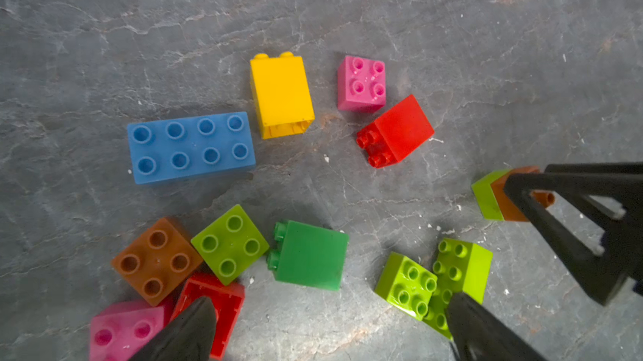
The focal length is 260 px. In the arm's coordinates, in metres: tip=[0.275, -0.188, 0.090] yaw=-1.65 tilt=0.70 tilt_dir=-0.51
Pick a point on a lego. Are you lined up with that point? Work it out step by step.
Lego: pixel (306, 261)
Spot straight below the gripper: (298, 277)
Error right in the image ~ 0.005 m
Error up in the image ~ 0.008 m
Image right, in the arm's axes = (cos(yaw), sin(yaw)) = (cos(-1.65), sin(-1.65)) = (-0.079, -0.997)
Image up, in the arm's axes = (-sin(yaw), cos(yaw)) = (0.997, -0.079)
Move = error right * image right + error up * image up = 0.005 * (-0.079, -0.997) + 0.008 * (0.997, -0.079) = (0.008, -0.006) m
Target = tip + move = (0.275, -0.188) + (0.008, -0.006) = (0.283, -0.194) m
Length of the move = sqrt(0.008**2 + (-0.006)**2) = 0.010 m
Lined up (within 0.02 m)? 0.010 < 0.02, so yes
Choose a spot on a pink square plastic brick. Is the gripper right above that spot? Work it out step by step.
Pink square plastic brick: pixel (362, 74)
Spot straight below the gripper: (298, 277)
Error right in the image ~ 0.047 m
Error up in the image ~ 0.127 m
Image right, in the arm's axes = (cos(yaw), sin(yaw)) = (cos(-1.65), sin(-1.65)) = (-0.079, -0.997)
Image up, in the arm's axes = (-sin(yaw), cos(yaw)) = (0.997, -0.079)
Move = error right * image right + error up * image up = 0.047 * (-0.079, -0.997) + 0.127 * (0.997, -0.079) = (0.123, -0.057) m
Target = tip + move = (0.275, -0.188) + (0.123, -0.057) = (0.398, -0.245) m
Length of the move = sqrt(0.123**2 + (-0.057)**2) = 0.136 m
Lined up (within 0.02 m)? 0.136 >= 0.02, so no
